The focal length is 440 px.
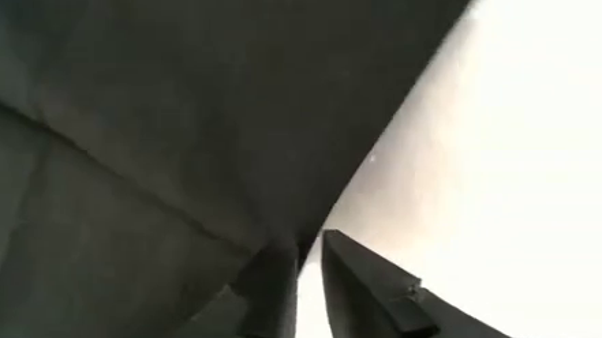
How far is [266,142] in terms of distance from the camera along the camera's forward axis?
14.2cm

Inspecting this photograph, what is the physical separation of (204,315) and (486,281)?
0.11 metres

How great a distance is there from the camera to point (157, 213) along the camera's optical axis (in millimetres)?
149

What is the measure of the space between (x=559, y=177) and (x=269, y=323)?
110 millimetres

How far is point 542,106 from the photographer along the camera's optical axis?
0.442 feet

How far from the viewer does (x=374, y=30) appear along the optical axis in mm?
134

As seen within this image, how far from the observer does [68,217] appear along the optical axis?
0.505 ft

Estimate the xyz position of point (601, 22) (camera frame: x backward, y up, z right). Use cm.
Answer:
(-13.1, 4.1, 8.4)

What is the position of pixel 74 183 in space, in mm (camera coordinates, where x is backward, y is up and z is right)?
(-152, -5, -81)

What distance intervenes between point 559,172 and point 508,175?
0.044 ft

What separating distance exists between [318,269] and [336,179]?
0.098ft

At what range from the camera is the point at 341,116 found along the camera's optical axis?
0.455 ft

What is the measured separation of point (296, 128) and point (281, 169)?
1.4 centimetres

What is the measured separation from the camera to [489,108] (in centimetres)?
13.8

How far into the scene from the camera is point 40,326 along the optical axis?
0.16m

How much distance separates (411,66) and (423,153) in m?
0.03

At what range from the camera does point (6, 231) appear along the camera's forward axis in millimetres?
158

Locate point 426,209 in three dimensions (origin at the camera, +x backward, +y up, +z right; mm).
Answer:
(-142, -13, 39)
